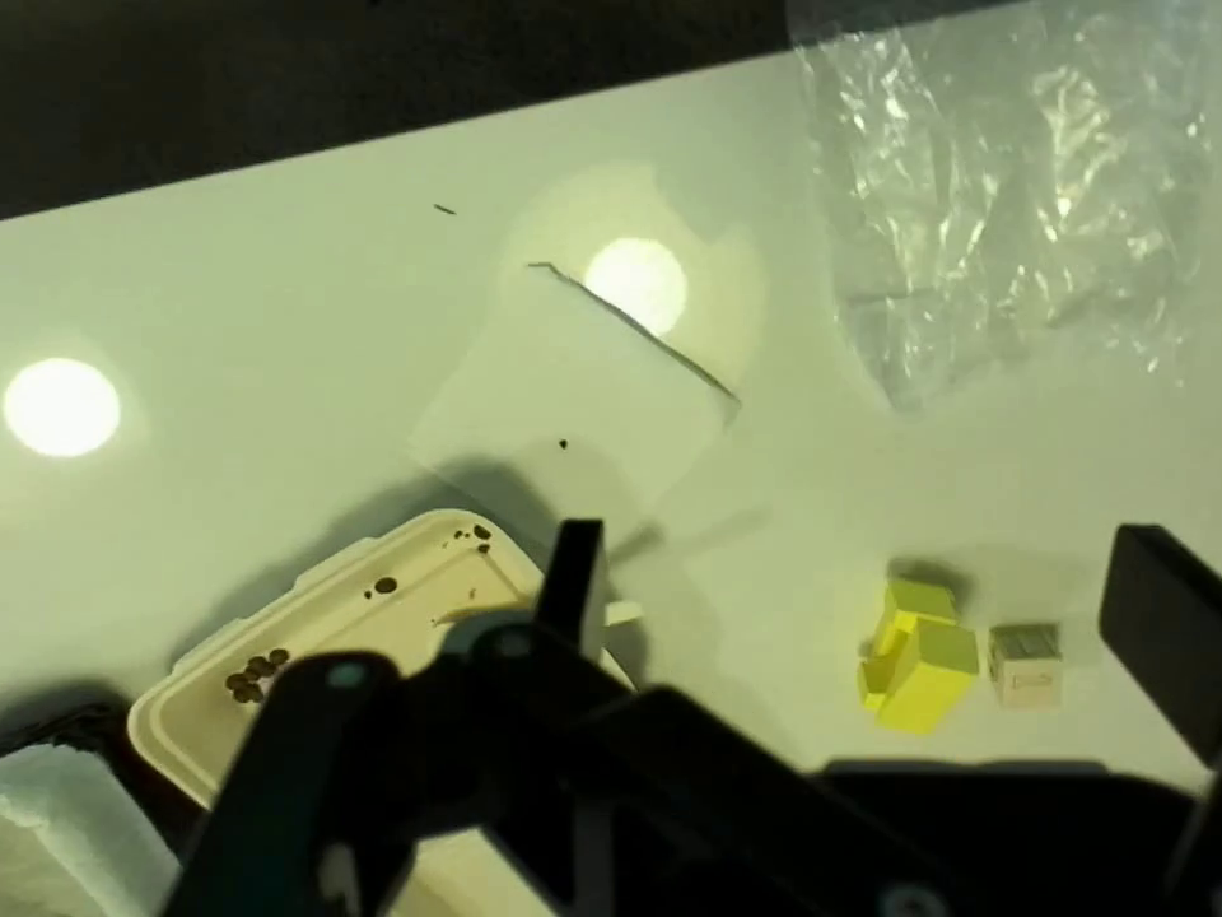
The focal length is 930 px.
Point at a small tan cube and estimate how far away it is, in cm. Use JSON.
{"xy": [1029, 668], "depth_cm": 47.0}
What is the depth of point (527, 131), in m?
0.406
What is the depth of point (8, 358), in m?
0.463
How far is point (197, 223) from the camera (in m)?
0.431
